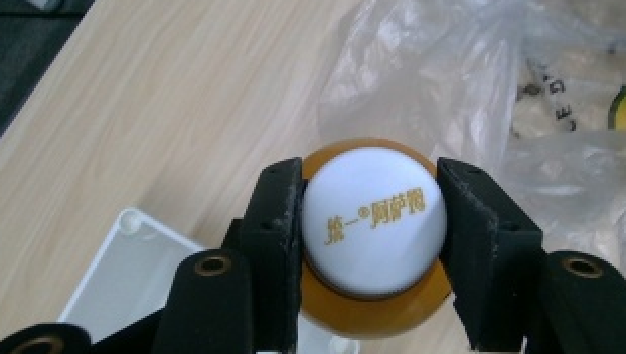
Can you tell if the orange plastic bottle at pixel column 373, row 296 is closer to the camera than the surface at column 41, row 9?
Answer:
Yes
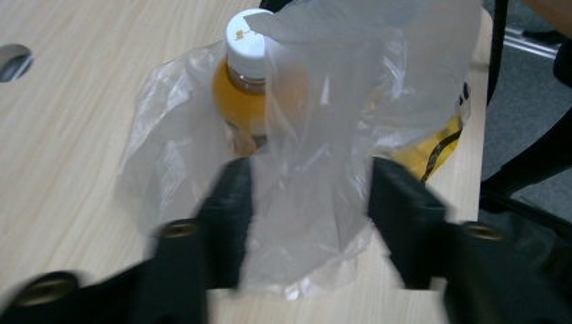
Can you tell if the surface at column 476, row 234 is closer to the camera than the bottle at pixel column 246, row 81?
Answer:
Yes
